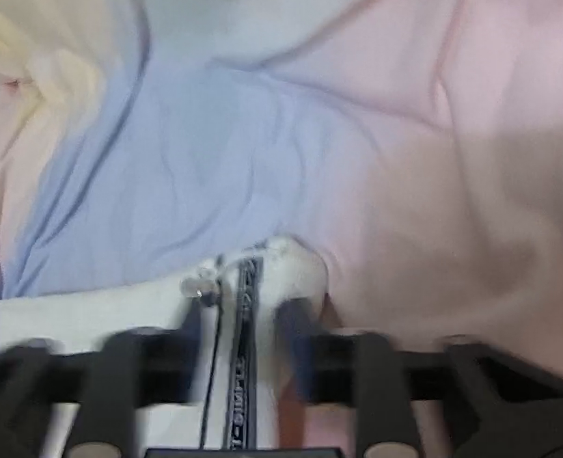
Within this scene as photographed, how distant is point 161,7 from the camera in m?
0.289

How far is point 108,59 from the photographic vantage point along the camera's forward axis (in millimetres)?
330

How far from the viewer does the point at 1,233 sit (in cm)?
35.4

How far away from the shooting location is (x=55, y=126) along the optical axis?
1.164 feet

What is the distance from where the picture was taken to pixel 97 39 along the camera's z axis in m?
0.327

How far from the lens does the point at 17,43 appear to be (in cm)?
37.5

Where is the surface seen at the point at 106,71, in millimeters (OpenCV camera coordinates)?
(-122, -111, 332)

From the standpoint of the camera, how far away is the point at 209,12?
0.275 meters

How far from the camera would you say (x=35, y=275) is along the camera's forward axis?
31.8 centimetres

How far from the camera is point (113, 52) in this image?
0.325m
